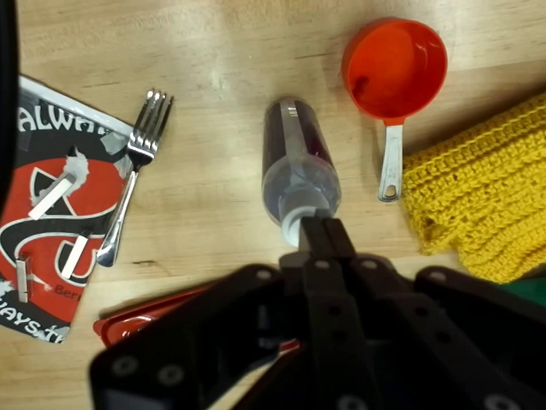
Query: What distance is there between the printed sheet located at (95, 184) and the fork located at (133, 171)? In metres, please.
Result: 0.043 meters
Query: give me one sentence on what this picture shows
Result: A black gripper is over a wooden table at a clear bottle with dark contents, with a fork, a measuring cup, a knitted cloth and a printed sheet around it.
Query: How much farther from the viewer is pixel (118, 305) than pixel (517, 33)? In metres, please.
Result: 0.140 meters
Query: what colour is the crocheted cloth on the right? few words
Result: mustard yellow
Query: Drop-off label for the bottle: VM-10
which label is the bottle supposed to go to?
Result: The bottle goes to VM-10.
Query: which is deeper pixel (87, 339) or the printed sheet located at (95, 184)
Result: pixel (87, 339)
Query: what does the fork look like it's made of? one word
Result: Metal
